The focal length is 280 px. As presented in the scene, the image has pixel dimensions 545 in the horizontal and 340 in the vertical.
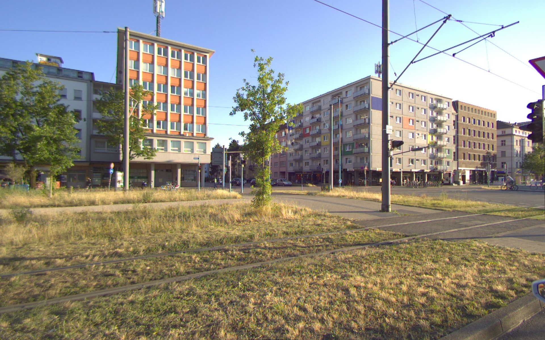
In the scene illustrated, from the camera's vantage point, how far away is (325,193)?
20.2 metres

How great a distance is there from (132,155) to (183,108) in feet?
55.3

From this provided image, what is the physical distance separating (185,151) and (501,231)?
4363cm

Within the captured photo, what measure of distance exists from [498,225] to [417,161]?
5997 cm

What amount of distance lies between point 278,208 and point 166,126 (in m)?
39.5

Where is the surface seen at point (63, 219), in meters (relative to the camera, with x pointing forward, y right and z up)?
(9.02, -6.80, -1.48)

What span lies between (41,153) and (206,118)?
34.1m

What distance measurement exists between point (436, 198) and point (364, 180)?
4849 centimetres

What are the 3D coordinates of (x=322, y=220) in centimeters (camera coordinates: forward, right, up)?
(897, 154, -151)

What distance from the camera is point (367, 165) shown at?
2171 inches

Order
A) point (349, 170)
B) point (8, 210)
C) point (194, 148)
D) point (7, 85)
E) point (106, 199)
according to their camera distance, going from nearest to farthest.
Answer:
point (8, 210) < point (106, 199) < point (7, 85) < point (194, 148) < point (349, 170)

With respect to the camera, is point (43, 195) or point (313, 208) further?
point (43, 195)

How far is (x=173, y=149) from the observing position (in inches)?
1765

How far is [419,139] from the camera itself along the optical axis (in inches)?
2488

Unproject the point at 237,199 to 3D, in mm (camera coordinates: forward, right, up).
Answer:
(14877, -1981, -1383)

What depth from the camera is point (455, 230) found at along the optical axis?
301 inches

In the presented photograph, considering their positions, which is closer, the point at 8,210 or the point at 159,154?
the point at 8,210

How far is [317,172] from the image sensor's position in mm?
76833

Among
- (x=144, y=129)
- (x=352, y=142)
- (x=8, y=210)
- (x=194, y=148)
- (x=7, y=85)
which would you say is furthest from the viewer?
(x=352, y=142)

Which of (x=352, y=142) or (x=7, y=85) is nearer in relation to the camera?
(x=7, y=85)

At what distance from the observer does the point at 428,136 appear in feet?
213

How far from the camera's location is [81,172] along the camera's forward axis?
44.5 metres

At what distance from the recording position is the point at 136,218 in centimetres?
997
